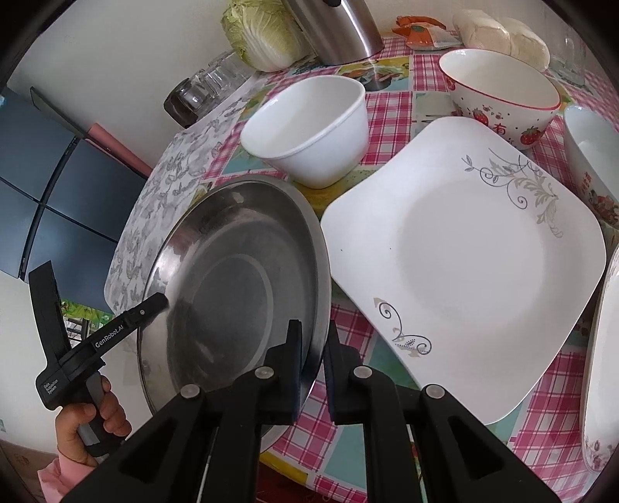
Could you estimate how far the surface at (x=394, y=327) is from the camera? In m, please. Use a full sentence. The distance between the lens and the surface at (x=394, y=327) is 0.124 metres.
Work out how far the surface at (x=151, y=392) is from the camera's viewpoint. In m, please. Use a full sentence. The distance between the lens and the surface at (x=151, y=392) is 0.160 metres.
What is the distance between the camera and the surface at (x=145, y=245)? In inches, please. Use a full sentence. The surface at (x=145, y=245) appears at a camera distance of 14.1 inches.
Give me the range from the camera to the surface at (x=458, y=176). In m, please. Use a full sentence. The surface at (x=458, y=176) lies at roughly 0.143 metres from the camera.
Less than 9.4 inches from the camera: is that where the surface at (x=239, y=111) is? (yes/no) no
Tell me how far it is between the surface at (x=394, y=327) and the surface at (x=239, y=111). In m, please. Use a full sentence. The direct distance between the surface at (x=394, y=327) and the surface at (x=239, y=111) works out to 0.453 metres.
